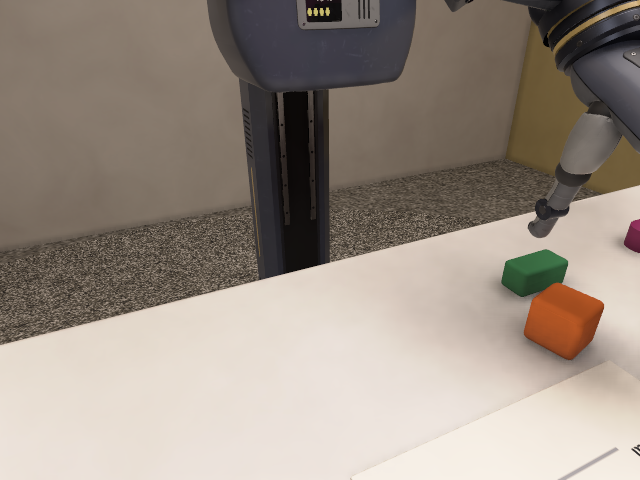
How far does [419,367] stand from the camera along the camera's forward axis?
1.068ft

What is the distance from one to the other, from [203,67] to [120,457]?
2.06 m

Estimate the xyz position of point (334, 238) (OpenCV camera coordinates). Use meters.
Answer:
(0.070, -0.007, 2.081)

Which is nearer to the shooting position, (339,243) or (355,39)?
(355,39)

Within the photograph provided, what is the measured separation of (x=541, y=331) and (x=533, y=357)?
0.069ft

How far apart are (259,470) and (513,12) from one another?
3.05 meters

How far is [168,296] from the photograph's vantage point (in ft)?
5.52

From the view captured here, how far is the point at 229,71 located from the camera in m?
2.10

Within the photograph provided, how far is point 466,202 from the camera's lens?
7.980ft

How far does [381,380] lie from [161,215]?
2143 mm

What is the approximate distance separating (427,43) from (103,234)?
203.6 centimetres

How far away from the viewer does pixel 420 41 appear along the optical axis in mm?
2444

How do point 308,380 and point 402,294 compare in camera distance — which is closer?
point 308,380

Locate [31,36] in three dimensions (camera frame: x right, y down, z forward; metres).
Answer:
(-1.153, -0.813, 1.732)

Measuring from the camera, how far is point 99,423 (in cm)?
28.6

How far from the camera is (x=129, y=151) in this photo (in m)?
2.06

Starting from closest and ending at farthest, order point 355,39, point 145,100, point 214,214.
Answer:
point 355,39 < point 145,100 < point 214,214

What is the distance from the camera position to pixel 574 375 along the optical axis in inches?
12.30

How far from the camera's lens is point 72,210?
6.795 ft

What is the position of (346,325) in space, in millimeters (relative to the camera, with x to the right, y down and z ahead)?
(23, 73, 370)

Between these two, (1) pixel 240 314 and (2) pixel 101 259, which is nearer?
(1) pixel 240 314

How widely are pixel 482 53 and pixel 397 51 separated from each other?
2348mm

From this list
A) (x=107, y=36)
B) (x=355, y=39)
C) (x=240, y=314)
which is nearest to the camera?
(x=240, y=314)
